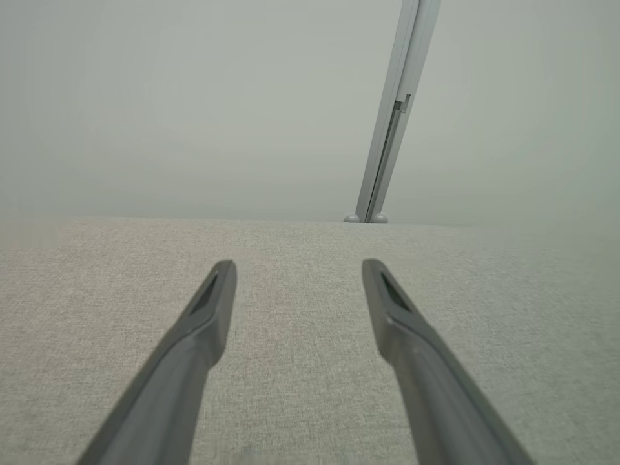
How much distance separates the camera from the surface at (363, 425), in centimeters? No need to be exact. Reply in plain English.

Seen from the camera, the surface at (363, 425) lies at a depth of 18 cm.

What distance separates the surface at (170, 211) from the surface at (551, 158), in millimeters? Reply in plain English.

Going straight from the surface at (170, 211) to the surface at (551, 158) covers 824 mm.

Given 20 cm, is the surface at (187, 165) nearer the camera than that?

no

